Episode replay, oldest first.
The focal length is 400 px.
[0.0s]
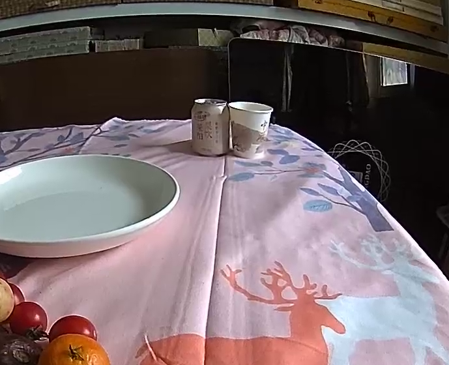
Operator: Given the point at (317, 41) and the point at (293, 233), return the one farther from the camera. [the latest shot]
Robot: the point at (317, 41)
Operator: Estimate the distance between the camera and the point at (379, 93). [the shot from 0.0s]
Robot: approximately 1.41 m
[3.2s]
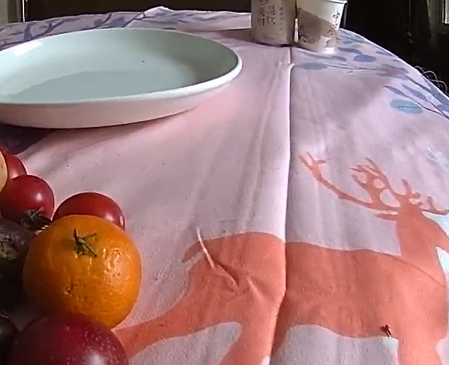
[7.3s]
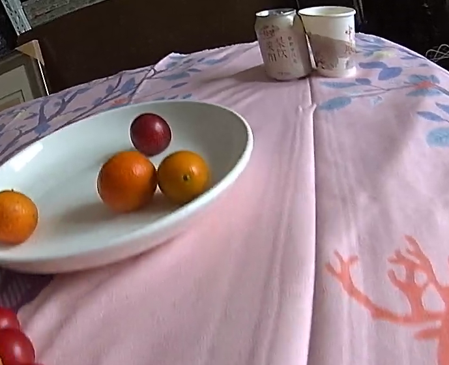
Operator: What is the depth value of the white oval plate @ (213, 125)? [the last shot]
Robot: approximately 0.38 m
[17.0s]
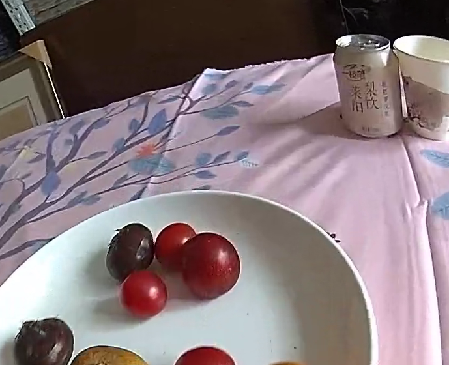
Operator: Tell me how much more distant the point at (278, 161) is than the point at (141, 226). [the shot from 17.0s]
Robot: approximately 0.10 m
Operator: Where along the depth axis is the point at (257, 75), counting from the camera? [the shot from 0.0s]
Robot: approximately 1.35 m
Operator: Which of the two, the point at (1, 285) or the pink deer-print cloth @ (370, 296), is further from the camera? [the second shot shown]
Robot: the pink deer-print cloth @ (370, 296)
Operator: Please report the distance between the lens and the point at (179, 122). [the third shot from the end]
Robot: approximately 0.31 m
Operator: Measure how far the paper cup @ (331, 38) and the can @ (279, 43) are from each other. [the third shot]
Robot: approximately 0.07 m
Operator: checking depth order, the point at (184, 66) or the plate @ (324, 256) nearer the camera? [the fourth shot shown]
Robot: the plate @ (324, 256)
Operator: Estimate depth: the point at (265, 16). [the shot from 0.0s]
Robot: approximately 1.42 m
